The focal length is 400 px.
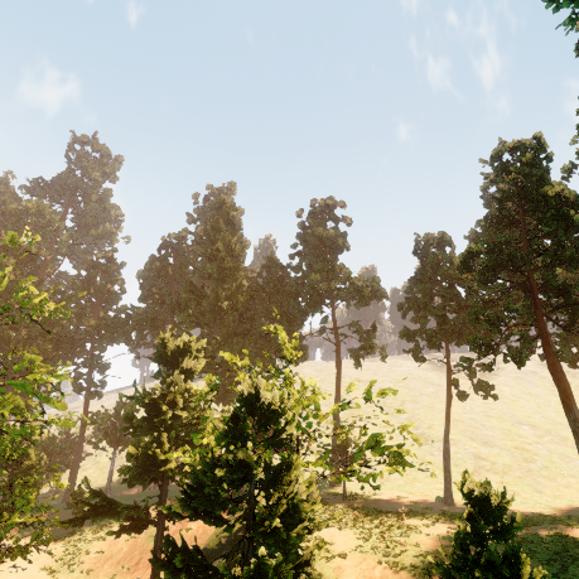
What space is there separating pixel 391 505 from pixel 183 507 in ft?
81.1

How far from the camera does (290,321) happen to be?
136 feet

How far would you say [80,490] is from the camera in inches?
1261

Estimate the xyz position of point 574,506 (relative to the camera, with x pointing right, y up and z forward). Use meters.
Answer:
(23.21, -17.57, 32.20)

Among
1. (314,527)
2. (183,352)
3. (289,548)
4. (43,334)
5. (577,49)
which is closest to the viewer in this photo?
(289,548)

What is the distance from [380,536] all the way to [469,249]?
16.5 metres

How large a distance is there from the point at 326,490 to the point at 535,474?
70.4 ft

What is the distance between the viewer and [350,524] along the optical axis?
24.4 meters

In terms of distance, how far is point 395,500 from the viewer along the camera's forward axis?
3238 cm

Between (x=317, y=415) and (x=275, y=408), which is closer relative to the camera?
(x=275, y=408)

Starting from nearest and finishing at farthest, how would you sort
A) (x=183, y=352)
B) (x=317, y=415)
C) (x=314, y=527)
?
1. (x=314, y=527)
2. (x=317, y=415)
3. (x=183, y=352)

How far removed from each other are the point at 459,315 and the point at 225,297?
2426cm

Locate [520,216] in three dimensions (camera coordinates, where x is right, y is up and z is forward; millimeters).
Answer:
(15108, 4811, 25376)

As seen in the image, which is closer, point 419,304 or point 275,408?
point 275,408

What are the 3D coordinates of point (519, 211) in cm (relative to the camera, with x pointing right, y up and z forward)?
(1537, 526, 2596)

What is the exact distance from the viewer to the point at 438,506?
3055 centimetres

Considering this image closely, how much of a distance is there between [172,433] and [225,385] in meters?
23.6

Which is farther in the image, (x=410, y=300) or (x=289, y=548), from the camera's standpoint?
(x=410, y=300)

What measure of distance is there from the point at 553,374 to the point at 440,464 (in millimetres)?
27120

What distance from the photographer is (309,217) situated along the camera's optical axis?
47.2 meters

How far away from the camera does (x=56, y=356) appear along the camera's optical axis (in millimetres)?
44029

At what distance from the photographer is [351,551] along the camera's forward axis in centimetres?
2054

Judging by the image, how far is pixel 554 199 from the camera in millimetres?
23999
